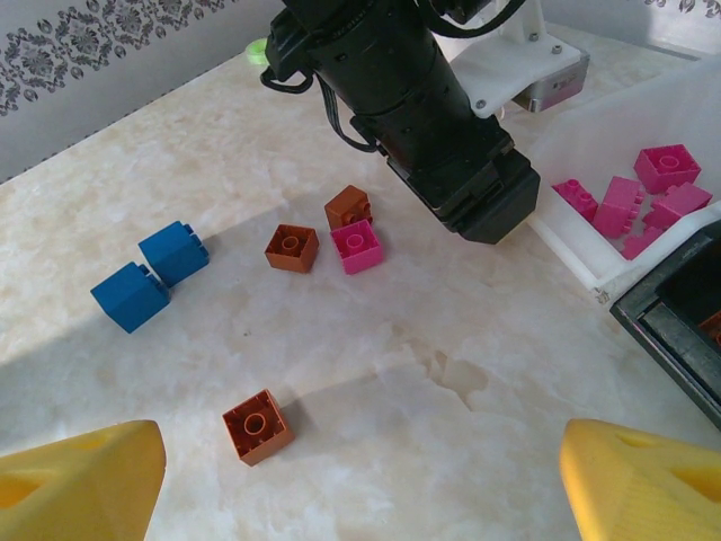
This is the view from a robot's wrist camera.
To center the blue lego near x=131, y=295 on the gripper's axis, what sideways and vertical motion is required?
Left by 0.171 metres, down by 0.085 metres
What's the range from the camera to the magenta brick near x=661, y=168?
0.338 metres
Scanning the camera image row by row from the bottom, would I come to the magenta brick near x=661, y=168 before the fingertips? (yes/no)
No
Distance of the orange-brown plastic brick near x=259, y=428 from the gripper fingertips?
0.203 metres
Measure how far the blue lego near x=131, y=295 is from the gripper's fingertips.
0.292 metres
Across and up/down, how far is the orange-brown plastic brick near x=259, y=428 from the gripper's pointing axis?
Left by 0.063 metres, down by 0.134 metres
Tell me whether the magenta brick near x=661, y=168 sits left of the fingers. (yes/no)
No
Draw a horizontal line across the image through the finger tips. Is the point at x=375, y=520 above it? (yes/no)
No
